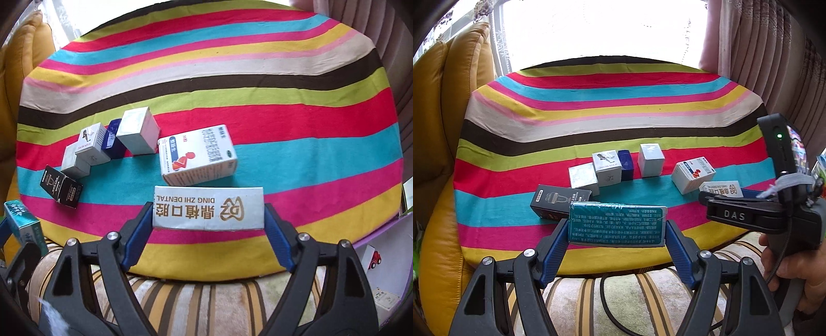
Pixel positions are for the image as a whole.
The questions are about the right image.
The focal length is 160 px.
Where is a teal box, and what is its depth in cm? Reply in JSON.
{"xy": [617, 225], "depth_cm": 10.4}
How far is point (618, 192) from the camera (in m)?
0.256
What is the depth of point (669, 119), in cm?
40.9
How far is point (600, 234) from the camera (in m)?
0.102
